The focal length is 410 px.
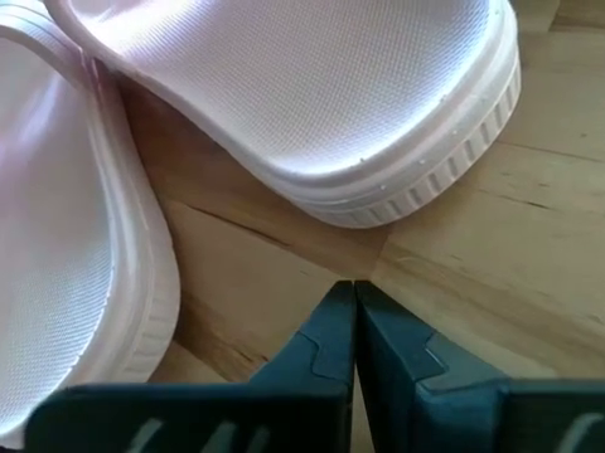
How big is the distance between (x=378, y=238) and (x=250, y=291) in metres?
0.046

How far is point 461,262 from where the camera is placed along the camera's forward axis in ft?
0.344

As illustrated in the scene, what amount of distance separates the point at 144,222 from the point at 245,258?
42 millimetres

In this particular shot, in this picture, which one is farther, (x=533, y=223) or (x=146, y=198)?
(x=146, y=198)

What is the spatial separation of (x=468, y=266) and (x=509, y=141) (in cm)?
3.7

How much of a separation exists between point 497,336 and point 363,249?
1.66 inches

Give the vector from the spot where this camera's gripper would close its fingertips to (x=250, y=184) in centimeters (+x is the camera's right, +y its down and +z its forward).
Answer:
(-3.4, -3.4, 4.2)

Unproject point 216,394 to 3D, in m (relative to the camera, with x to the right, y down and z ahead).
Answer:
(-0.007, 0.014, 0.035)

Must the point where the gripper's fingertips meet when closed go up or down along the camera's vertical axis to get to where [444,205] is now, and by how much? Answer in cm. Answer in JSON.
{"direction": "up", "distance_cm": 2.5}

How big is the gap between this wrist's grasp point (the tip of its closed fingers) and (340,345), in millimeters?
40

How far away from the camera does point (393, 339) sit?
0.072 metres

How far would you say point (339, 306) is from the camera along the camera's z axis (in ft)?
0.284

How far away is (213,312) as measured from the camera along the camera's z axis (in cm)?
13.9

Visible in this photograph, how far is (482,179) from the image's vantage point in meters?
0.110

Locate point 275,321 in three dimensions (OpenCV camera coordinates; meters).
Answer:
(-0.008, 0.029, 0.126)

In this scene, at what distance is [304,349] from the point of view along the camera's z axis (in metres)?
0.068

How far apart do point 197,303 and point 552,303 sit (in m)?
0.108

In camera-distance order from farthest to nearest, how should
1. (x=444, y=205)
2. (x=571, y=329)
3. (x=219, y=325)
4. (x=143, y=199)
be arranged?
1. (x=143, y=199)
2. (x=219, y=325)
3. (x=444, y=205)
4. (x=571, y=329)

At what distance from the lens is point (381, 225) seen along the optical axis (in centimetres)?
11.9

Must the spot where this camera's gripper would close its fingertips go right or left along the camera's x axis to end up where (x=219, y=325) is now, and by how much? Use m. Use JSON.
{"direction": "left", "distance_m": 0.042}

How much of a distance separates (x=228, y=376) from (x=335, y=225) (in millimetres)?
58

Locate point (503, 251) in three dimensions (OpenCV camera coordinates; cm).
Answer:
(5.1, 0.6, 10.1)

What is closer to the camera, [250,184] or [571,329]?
[571,329]

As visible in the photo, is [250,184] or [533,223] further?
[250,184]

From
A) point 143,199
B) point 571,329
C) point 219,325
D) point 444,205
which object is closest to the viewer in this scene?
point 571,329

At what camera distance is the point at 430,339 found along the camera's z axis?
0.071 metres

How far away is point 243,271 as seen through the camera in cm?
13.8
